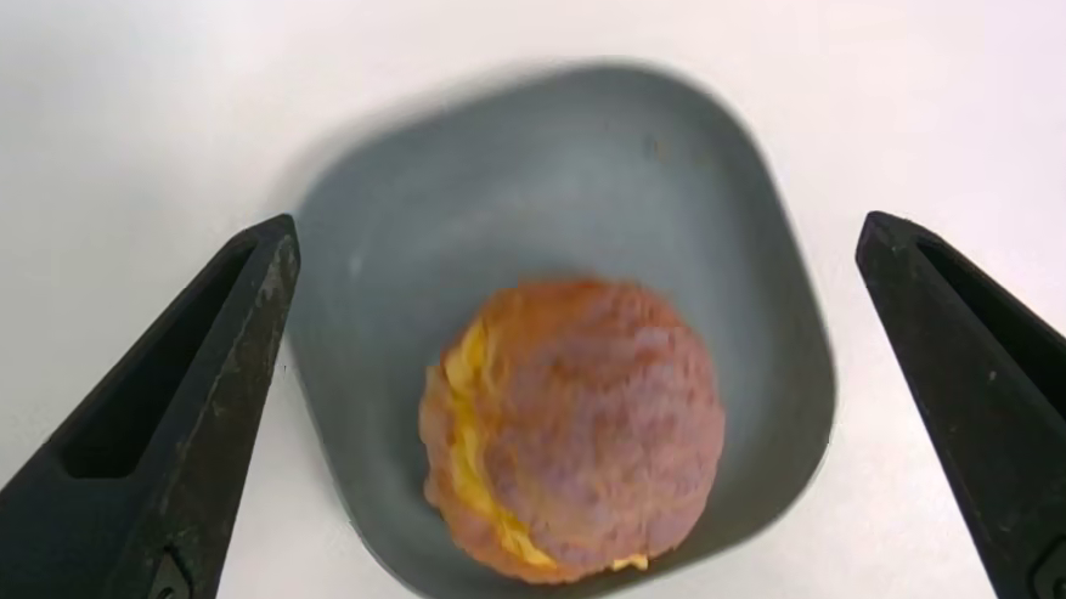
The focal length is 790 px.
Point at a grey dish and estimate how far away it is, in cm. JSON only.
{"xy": [591, 171], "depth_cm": 23.0}
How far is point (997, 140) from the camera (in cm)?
23.5
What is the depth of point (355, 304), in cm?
22.5
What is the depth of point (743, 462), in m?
0.228
